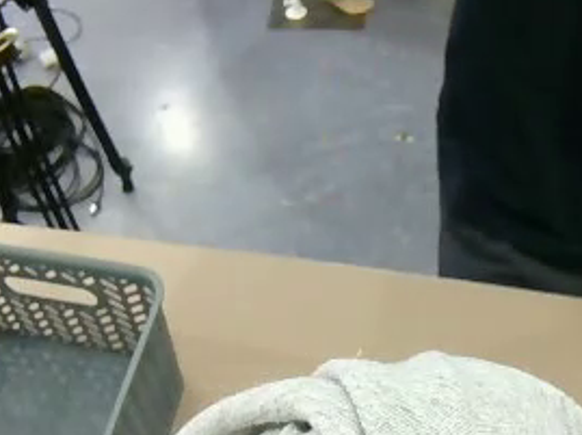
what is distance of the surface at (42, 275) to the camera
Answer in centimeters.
Looks like 57.8 cm.
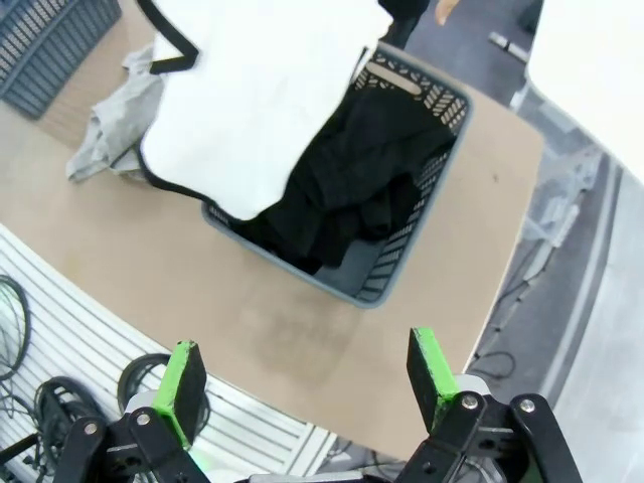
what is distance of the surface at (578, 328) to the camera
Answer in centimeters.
Looks like 138.5 cm.
